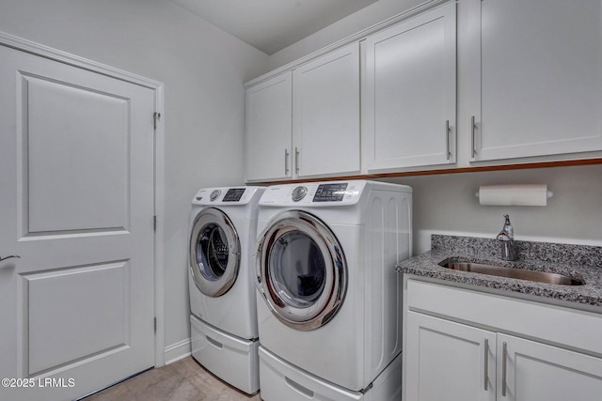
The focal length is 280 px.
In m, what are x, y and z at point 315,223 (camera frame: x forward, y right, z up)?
(1.40, 0.07, -0.12)

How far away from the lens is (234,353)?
5.91 ft

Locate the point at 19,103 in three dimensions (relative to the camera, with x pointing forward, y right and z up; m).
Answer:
(1.54, -1.56, 0.54)

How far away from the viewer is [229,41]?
8.39 feet

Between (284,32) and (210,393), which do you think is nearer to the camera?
(210,393)

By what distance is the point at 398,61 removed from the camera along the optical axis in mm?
1651

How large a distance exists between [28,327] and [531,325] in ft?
8.17

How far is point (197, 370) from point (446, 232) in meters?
2.00

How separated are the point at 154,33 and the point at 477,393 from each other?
2911 mm

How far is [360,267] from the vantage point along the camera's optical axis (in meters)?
1.29

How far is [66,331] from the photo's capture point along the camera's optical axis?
1687mm

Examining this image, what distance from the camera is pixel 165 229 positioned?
2117mm

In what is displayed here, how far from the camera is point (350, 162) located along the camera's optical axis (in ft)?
6.18

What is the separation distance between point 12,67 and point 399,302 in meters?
2.52

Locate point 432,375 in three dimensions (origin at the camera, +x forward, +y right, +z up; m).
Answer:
(1.33, 0.63, -0.84)

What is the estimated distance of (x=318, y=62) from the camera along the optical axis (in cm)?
204

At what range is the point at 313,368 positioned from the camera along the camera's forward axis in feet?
4.67

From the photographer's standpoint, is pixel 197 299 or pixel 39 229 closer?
pixel 39 229

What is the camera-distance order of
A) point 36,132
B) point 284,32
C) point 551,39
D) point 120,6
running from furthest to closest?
point 284,32 > point 120,6 > point 36,132 > point 551,39

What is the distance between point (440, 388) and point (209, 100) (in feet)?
8.27

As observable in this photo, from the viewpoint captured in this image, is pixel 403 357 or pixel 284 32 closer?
pixel 403 357

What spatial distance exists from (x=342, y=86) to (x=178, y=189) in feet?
4.78

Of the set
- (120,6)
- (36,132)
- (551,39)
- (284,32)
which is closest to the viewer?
(551,39)
